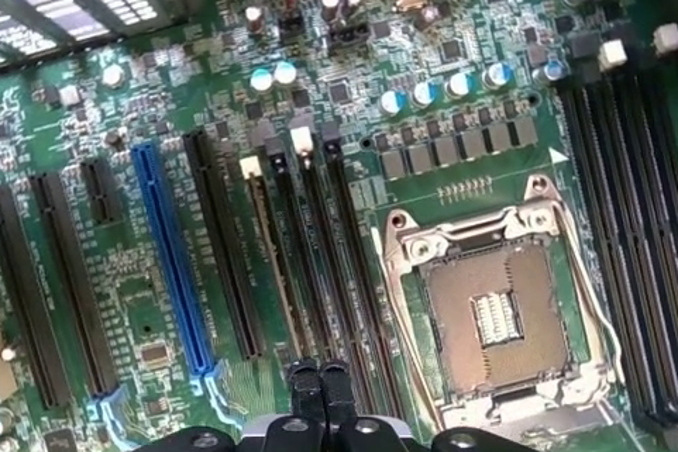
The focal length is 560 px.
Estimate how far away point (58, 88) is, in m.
0.22
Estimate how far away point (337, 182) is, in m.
0.21
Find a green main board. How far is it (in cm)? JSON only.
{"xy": [189, 71], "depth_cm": 21.5}
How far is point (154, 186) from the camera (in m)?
0.21
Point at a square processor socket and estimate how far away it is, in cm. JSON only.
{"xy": [494, 310], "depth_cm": 21.7}
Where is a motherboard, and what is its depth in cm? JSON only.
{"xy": [424, 178], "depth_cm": 21.5}
